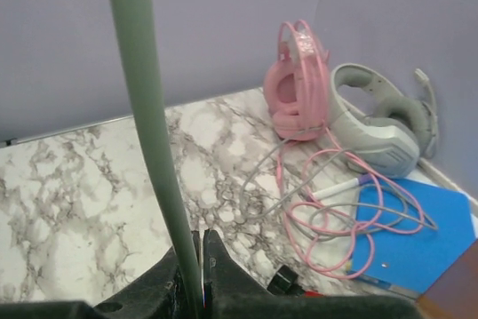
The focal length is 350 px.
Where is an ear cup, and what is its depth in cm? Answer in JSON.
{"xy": [405, 110], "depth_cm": 57.5}
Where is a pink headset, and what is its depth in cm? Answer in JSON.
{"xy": [306, 62], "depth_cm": 47.0}
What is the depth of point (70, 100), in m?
0.653
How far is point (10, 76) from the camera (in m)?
0.583
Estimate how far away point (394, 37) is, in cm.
59.7
